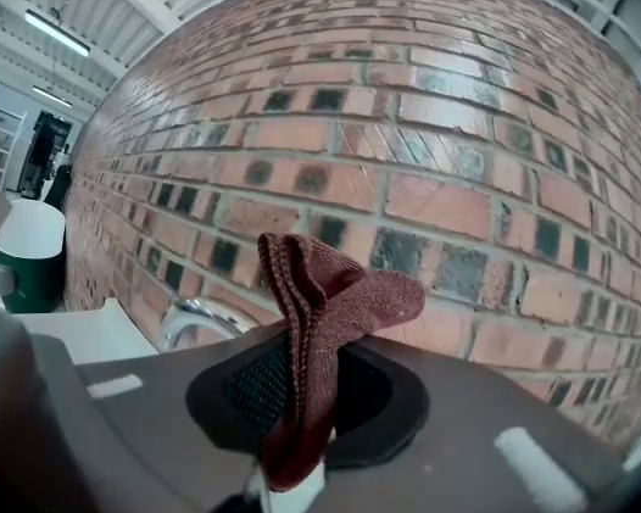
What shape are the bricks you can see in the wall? Mostly rectangular
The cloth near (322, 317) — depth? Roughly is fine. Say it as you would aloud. Ninety-one millimetres
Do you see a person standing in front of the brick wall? No, I don't see anyone in front of the brick wall.
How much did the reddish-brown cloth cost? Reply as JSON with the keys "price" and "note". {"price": null, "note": "I can't tell what the cloth cost from the photo."}
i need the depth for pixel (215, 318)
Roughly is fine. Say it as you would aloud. One hundred thirty millimetres
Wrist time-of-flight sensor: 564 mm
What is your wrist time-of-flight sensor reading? 564 mm
